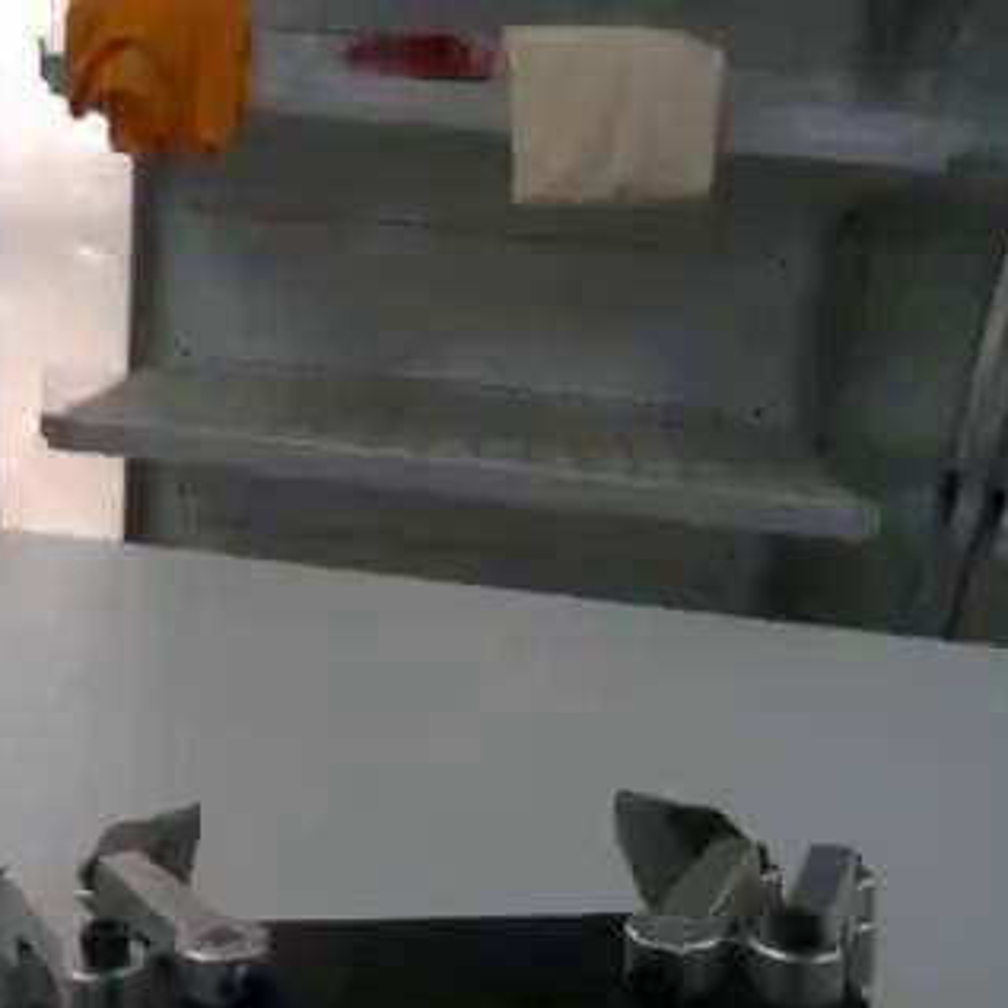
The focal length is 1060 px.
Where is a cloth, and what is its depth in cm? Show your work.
Pixel: (615, 87)
Edge pixels: (513, 114), (720, 114)
Size in pixels = 720 - 513 = 207 px
Actual size ≈ 19.3 cm
Distance = focal length × actual size / size in pixels = 1060 × 19.3 / 207 = 98.8 cm
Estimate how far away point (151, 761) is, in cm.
39.5
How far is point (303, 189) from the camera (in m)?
1.39
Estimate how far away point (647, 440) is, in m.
1.26
